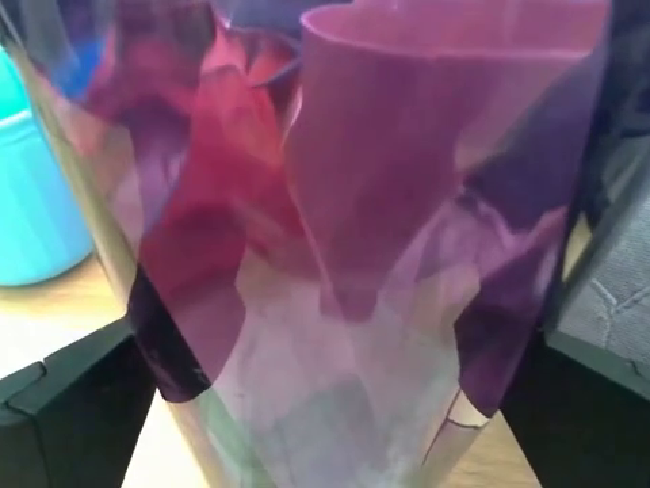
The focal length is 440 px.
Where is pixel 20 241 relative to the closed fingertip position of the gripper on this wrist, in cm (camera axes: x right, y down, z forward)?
(-13.8, -2.0, 7.7)

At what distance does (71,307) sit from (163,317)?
164 mm

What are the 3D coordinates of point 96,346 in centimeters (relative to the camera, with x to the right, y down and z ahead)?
(-4.1, 1.9, 7.6)

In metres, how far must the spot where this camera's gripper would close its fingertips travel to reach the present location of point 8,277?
0.17

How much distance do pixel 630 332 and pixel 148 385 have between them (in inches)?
4.10

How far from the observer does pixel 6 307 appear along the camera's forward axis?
0.21 m

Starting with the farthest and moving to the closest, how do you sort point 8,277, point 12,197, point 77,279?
point 77,279, point 8,277, point 12,197

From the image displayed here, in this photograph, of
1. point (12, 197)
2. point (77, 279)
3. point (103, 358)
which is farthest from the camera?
point (77, 279)

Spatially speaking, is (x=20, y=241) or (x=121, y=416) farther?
(x=20, y=241)

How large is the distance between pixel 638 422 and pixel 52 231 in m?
0.22

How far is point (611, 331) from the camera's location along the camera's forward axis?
10.4 cm

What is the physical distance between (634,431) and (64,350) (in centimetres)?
9.3

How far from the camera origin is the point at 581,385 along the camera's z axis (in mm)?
80

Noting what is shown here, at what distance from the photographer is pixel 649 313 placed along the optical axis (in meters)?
0.10

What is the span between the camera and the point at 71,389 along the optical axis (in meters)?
0.06

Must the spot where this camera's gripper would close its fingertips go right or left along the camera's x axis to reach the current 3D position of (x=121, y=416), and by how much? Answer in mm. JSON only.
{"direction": "left", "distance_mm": 40}

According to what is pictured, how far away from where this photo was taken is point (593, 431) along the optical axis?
77mm

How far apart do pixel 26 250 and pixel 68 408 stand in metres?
0.16

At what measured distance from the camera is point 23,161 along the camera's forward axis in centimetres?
16.9

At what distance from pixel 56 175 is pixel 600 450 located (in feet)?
0.69

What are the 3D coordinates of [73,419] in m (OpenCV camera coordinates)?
(-0.038, 0.027, 0.064)

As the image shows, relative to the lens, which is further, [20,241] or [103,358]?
[20,241]

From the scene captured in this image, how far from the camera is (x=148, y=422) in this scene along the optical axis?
174 mm

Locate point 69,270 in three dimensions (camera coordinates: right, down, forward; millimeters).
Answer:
(-137, 14, 225)

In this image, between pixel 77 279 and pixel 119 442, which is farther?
pixel 77 279

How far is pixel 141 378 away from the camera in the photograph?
87 mm

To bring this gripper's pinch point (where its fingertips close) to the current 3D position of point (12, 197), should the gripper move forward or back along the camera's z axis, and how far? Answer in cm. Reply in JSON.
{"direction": "forward", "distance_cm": 6.3}
